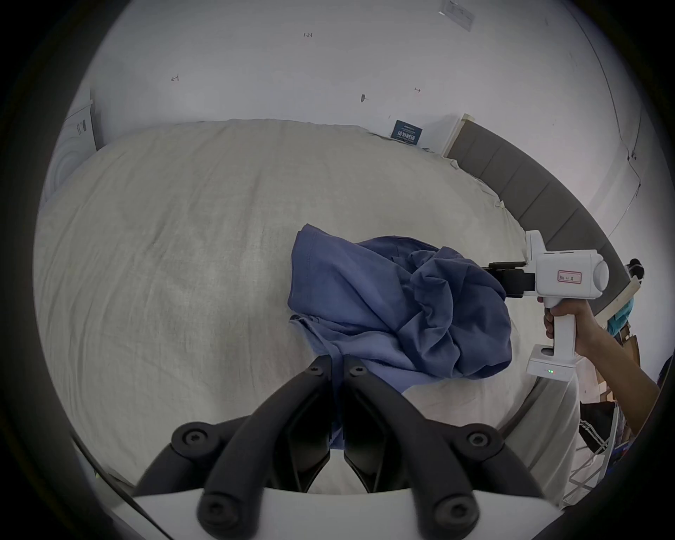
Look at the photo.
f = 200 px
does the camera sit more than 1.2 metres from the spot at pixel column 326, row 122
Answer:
Nope
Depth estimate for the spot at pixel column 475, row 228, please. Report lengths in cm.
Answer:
It's about 45.8 centimetres away.
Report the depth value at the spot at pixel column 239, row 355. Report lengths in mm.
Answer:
Roughly 170 millimetres.
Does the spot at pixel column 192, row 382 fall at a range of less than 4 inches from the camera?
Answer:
Nope
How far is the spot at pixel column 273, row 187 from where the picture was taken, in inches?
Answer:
13.3 inches, roughly.
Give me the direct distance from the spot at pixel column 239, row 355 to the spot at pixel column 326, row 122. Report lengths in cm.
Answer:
108.7 centimetres
